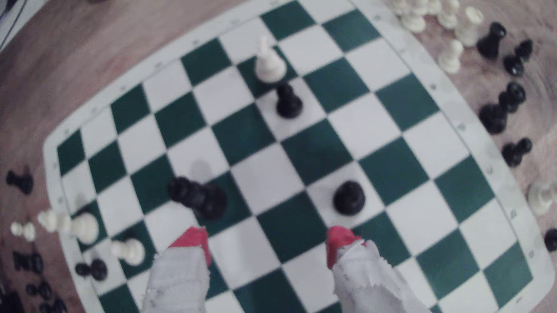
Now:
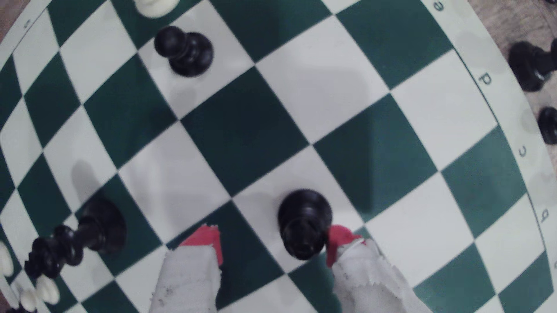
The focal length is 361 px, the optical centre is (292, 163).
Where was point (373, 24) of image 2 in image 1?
[393, 97]
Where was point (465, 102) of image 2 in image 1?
[447, 141]
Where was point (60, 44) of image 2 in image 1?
[193, 86]
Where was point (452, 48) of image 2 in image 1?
[440, 110]
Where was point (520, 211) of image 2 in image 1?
[491, 209]
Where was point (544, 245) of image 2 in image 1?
[517, 237]
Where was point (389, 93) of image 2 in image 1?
[401, 135]
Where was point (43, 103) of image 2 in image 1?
[173, 120]
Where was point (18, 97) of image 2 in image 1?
[146, 112]
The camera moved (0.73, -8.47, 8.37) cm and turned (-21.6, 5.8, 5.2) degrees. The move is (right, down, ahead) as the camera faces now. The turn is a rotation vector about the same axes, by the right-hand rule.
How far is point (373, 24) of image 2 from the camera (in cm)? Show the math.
Same point in image 1: (393, 97)
Lens distortion: too large to triangulate
Estimated depth ≈ 13.3 cm
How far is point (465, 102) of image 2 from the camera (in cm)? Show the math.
Same point in image 1: (447, 141)
Lens distortion: too large to triangulate
Estimated depth ≈ 13.3 cm
